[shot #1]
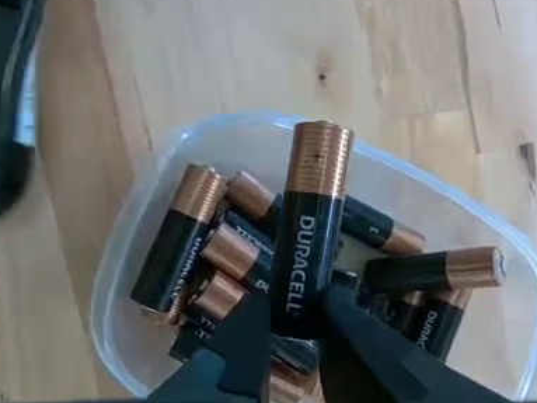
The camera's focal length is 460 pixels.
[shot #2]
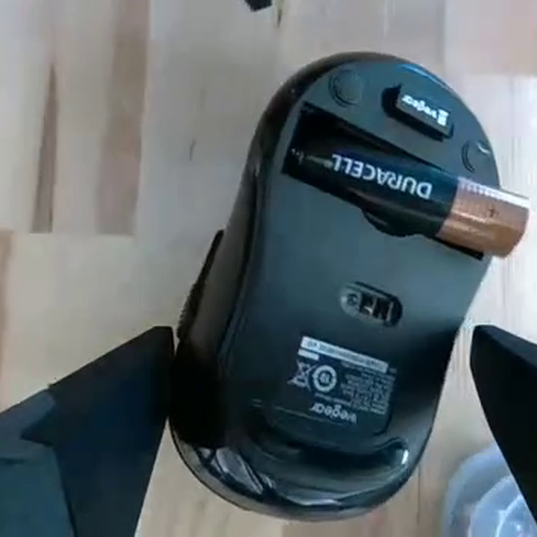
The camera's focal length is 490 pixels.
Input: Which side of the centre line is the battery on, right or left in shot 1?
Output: left
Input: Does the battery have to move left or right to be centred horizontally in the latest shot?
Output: left
